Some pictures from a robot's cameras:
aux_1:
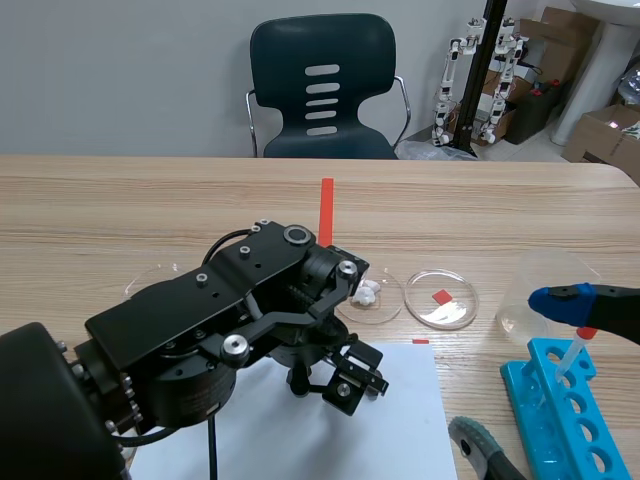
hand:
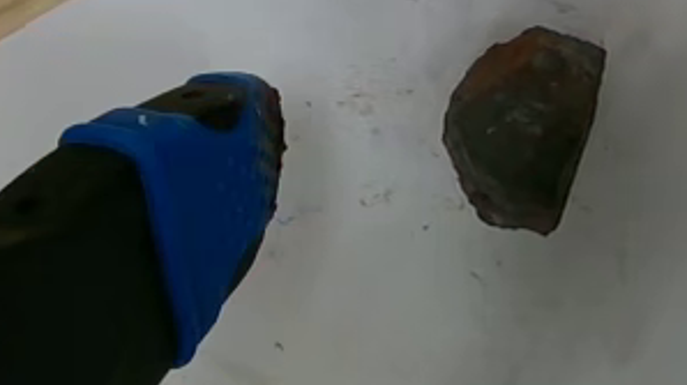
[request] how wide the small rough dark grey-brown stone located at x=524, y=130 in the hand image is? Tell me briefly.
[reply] The small rough dark grey-brown stone located at x=524, y=130 in the hand image: about 18 mm.
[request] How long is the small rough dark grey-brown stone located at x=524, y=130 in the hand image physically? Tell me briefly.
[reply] About 27 mm, I think.
